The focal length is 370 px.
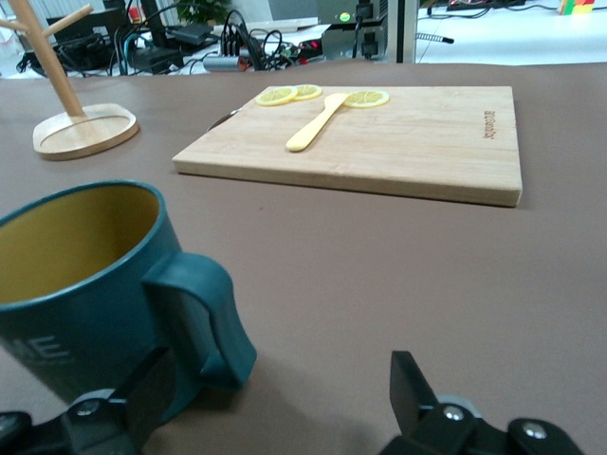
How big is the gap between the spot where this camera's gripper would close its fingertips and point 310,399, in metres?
0.029

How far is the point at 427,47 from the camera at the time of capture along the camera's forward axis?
742mm

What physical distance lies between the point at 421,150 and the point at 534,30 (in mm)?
639

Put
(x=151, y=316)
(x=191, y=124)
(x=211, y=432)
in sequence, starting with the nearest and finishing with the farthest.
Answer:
(x=151, y=316) < (x=211, y=432) < (x=191, y=124)

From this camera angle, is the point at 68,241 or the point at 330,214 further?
the point at 330,214

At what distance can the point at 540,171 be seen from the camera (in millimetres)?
317

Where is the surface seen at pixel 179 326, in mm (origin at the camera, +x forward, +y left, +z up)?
(157, 54, -41)

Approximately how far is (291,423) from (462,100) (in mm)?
394

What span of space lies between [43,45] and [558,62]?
0.776m

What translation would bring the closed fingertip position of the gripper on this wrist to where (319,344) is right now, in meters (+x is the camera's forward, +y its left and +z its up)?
(0.041, -0.017, -0.001)

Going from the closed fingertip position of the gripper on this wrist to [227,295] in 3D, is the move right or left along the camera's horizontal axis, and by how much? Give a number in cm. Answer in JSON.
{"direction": "left", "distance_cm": 2.1}

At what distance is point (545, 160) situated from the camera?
12.94 inches

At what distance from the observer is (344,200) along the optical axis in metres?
0.318

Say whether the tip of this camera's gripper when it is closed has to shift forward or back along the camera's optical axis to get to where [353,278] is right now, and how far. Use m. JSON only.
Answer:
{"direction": "forward", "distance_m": 0.078}

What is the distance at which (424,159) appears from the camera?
32.4cm

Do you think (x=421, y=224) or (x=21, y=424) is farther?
(x=421, y=224)

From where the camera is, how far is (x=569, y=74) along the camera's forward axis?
0.489m

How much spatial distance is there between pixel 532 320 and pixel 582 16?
90.3 centimetres

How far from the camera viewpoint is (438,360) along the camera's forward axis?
189 mm

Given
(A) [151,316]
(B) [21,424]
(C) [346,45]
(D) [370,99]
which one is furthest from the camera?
(C) [346,45]

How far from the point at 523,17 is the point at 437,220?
33.89 inches

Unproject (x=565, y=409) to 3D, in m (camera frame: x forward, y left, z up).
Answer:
(0.163, -0.116, -0.079)

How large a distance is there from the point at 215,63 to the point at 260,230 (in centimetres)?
62.9

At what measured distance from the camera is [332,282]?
0.242 metres

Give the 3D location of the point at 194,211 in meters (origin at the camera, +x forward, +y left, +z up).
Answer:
(0.332, 0.101, 0.018)

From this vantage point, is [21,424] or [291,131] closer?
[21,424]

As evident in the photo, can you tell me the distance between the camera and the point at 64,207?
0.178 meters
